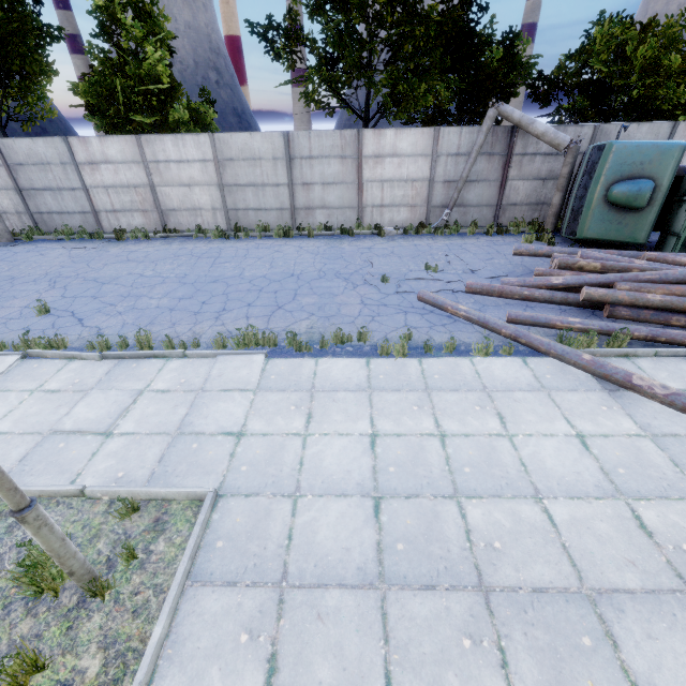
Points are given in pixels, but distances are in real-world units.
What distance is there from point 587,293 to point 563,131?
29.1 ft

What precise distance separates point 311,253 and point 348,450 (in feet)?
29.5

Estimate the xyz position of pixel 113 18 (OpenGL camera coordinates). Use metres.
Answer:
(-8.49, 11.97, -12.66)

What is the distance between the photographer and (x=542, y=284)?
28.2 feet

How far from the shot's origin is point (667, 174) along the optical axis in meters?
9.63

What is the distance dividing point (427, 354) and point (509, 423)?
6.88 feet

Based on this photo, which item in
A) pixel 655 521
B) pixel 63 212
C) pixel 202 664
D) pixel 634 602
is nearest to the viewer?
pixel 202 664

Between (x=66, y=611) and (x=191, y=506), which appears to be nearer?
(x=66, y=611)

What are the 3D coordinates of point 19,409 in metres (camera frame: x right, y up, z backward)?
(-5.41, -1.12, -5.75)

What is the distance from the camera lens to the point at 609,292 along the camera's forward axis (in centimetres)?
762

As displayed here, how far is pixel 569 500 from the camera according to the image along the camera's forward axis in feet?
13.7

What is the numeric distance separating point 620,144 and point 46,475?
15165 millimetres

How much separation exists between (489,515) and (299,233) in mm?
12836

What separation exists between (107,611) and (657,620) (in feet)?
17.0

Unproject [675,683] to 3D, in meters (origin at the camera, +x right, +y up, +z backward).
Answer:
(2.72, -2.78, -2.81)

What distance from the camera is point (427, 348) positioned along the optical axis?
22.4ft

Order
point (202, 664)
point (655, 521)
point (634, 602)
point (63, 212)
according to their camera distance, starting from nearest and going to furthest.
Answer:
point (202, 664) → point (634, 602) → point (655, 521) → point (63, 212)

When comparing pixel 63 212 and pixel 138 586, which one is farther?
pixel 63 212

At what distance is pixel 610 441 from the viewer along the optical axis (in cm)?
492

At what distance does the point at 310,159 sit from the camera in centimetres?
1381

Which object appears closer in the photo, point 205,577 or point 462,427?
point 205,577

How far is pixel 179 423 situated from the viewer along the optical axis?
5395 mm

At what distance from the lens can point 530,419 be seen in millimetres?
5309
